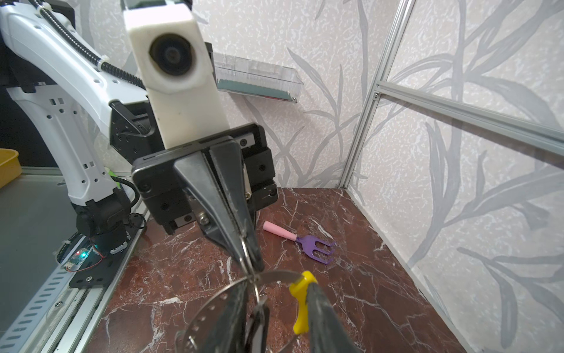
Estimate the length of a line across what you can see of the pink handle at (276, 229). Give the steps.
Physical size: about 10.1 cm
Edge pixels: (263, 224), (295, 238)
Apparent size = sqrt((295 - 263)^2 + (238 - 224)^2) = 35 px
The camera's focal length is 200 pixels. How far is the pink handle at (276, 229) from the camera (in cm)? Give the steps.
Distance = focal length * physical size / apparent size = 200 * 10.1 / 35 = 57.7 cm
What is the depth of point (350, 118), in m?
0.770
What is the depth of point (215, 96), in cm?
13.8
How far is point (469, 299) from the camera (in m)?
0.436
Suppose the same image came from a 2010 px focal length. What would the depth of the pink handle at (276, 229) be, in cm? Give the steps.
Distance = focal length * physical size / apparent size = 2010 * 10.1 / 35 = 580.0 cm
